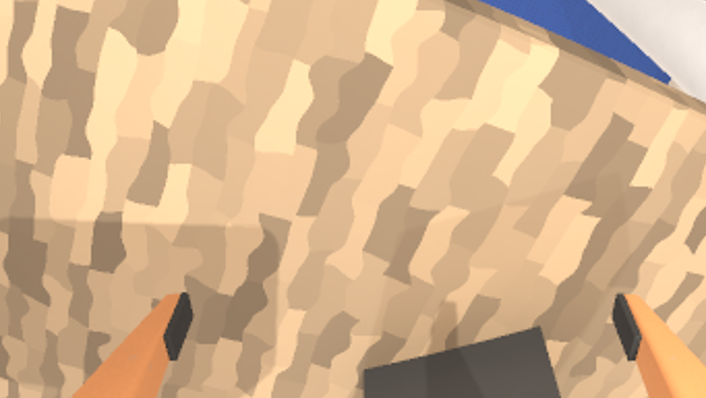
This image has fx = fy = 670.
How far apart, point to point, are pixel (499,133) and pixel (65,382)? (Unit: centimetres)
25.6
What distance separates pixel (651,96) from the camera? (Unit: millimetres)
234
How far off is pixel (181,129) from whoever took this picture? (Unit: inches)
9.8
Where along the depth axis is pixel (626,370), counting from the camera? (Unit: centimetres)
31.0
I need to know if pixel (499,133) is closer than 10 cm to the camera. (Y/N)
N.
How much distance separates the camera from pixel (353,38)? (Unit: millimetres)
228
